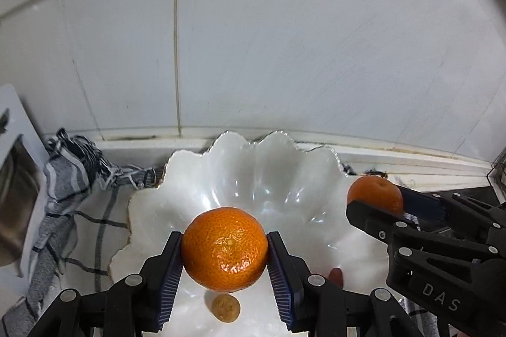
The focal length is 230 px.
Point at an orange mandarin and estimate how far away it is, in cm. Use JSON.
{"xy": [225, 250], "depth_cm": 9.6}
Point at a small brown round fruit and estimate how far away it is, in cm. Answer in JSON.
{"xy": [225, 308], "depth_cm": 18.0}
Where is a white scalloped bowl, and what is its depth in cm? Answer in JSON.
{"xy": [246, 168], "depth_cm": 25.9}
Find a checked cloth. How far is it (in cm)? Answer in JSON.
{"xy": [78, 194], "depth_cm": 23.3}
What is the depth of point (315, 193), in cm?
26.6
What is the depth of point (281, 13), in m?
0.160
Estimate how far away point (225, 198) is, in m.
0.253
